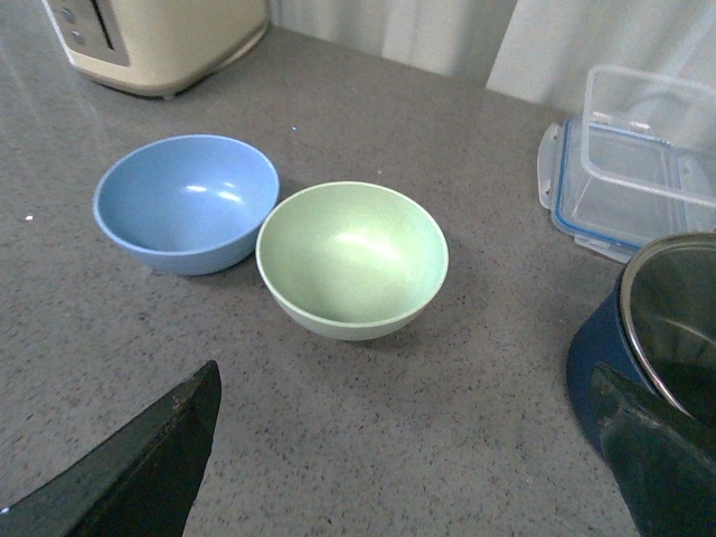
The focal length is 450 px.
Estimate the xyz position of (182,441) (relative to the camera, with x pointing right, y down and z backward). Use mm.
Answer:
(-32, 31, -81)

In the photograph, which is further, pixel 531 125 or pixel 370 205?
pixel 531 125

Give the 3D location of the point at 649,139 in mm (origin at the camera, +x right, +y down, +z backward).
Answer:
(342, -158, -518)

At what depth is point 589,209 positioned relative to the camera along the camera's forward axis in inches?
15.84

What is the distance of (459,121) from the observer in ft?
1.727

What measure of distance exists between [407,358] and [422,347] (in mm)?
15

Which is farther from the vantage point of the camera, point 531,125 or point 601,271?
point 531,125

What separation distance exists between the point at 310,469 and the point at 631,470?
0.218 m

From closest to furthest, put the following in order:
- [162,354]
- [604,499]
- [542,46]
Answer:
[604,499] < [162,354] < [542,46]

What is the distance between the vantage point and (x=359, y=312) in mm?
344

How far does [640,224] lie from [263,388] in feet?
1.156

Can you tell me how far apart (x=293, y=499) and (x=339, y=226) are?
0.205 meters

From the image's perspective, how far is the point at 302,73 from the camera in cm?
57.3

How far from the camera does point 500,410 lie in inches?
11.97

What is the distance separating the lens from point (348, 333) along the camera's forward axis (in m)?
0.285

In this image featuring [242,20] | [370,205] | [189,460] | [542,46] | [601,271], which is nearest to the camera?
[189,460]

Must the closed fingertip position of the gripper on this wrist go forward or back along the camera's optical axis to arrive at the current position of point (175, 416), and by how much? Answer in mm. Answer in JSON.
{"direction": "back", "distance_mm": 22}

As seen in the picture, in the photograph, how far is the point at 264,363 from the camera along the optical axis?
12.32 inches

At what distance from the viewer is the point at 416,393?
1.008 ft

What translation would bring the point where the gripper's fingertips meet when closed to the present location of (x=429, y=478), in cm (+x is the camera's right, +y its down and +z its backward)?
(3.5, 10.3, -17.2)

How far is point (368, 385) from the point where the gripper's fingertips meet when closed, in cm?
21.5

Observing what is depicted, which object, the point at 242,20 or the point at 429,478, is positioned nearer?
the point at 429,478

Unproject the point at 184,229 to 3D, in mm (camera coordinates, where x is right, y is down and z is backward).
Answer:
(-147, -37, -375)

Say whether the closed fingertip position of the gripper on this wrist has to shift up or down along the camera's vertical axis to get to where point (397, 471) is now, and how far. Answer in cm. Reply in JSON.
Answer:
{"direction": "down", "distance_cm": 10.0}

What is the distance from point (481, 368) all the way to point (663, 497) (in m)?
0.248

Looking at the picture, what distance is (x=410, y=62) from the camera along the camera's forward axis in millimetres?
600

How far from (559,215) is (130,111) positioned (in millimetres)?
466
